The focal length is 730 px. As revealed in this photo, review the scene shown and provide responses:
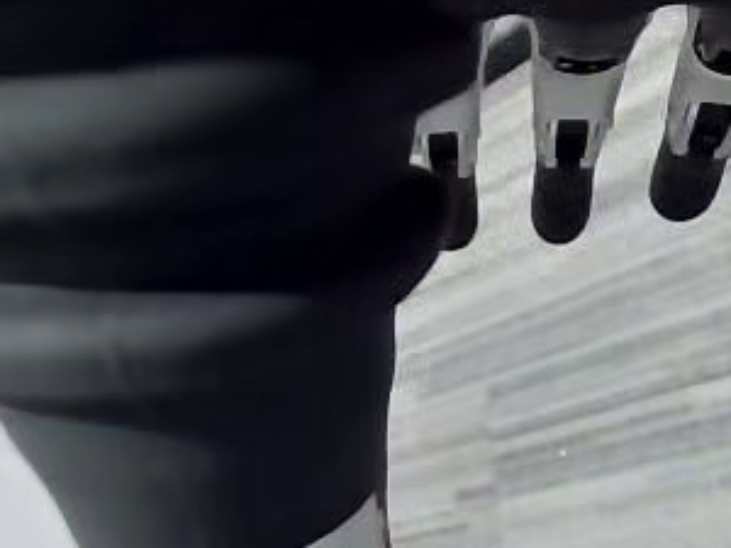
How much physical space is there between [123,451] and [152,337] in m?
0.01

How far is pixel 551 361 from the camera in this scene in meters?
0.74

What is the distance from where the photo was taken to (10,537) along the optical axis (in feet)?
2.97

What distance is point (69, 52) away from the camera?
0.04m

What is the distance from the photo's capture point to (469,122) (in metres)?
0.14

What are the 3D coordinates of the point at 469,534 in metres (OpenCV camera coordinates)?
(0.108, 0.274, 0.740)

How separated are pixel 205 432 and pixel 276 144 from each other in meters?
0.02

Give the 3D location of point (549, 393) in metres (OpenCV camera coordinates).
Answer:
(0.187, 0.121, 0.727)

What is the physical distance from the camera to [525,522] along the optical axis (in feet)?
2.28

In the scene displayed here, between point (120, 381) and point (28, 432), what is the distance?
0.50 inches

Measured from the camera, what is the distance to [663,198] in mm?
190

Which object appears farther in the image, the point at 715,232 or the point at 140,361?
the point at 715,232

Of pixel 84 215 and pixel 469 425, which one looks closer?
pixel 84 215

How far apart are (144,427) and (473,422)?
75.7 centimetres

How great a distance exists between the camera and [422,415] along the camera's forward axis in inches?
33.09

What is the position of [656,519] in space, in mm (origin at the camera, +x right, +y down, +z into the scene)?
(256, 215, 603)

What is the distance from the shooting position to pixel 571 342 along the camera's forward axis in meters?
0.73

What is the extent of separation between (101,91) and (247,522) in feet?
0.11

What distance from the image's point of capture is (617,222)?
2.422 feet

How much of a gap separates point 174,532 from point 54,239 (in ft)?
0.08

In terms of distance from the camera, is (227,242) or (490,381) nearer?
(227,242)
